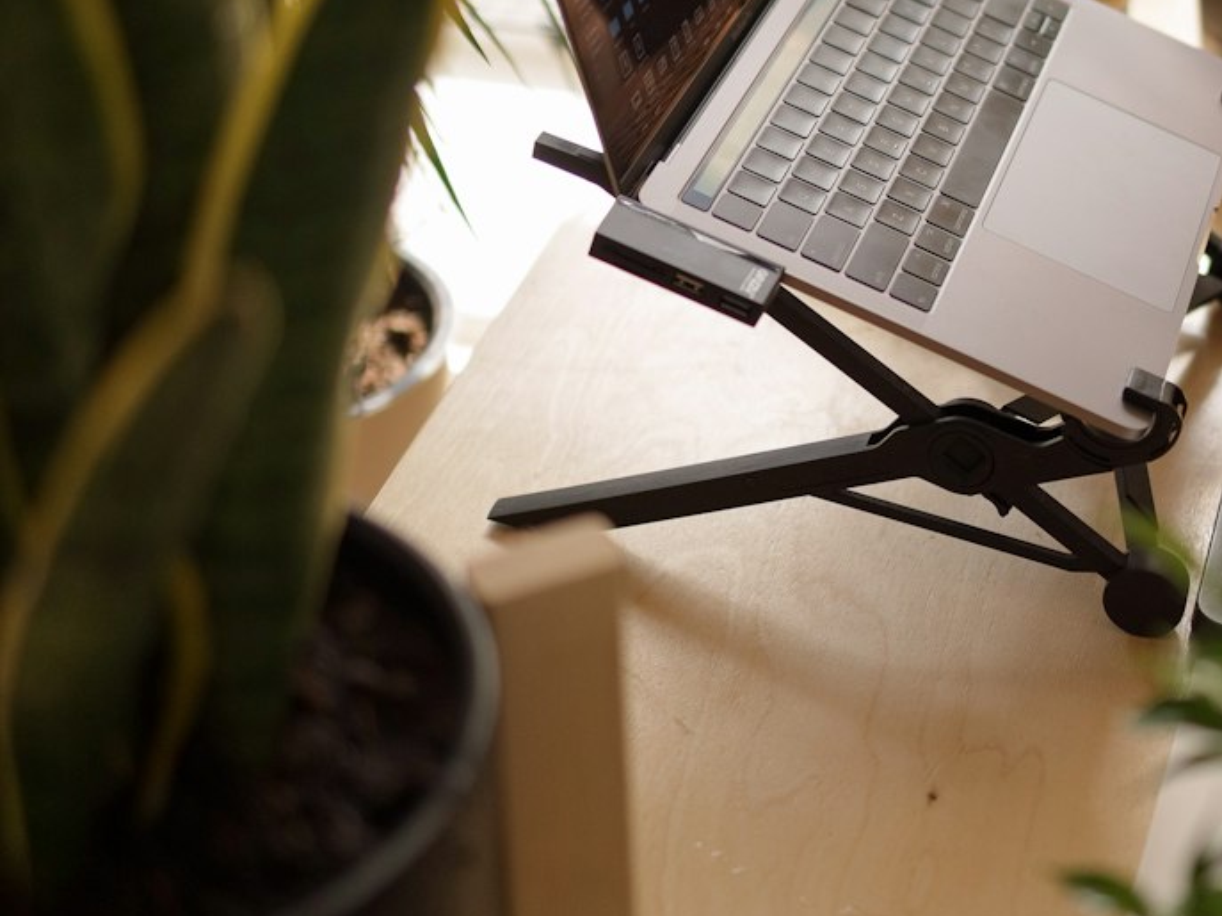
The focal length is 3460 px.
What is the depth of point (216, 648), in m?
0.929
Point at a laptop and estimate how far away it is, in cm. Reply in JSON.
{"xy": [831, 2], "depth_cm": 145.1}
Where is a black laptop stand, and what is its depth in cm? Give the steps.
Position in the image: (915, 429)
Edges: (596, 253), (1144, 477)
Size in the image = √((1144 - 596)² + (477 - 253)²) = 592 px
Actual size ≈ 22.5 cm
Distance from the camera = focal length · actual size / size in the image = 3460 · 22.5 / 592 = 131.5 cm
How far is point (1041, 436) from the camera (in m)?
1.310
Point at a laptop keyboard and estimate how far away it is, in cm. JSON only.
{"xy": [893, 120], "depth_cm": 139.2}
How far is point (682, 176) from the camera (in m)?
1.313
